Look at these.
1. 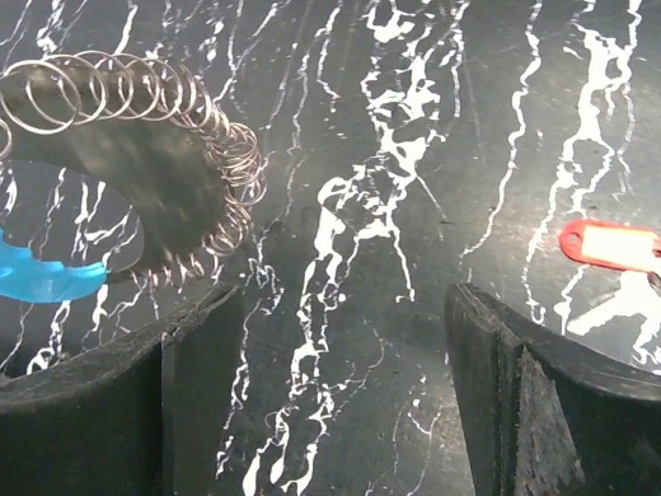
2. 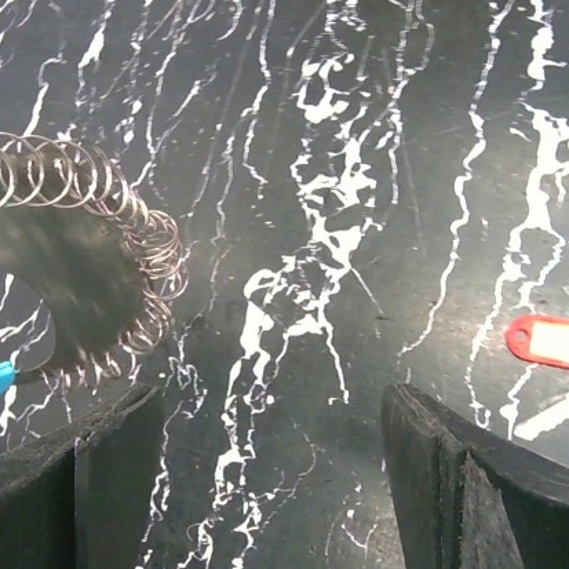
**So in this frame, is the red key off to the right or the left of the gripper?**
Right

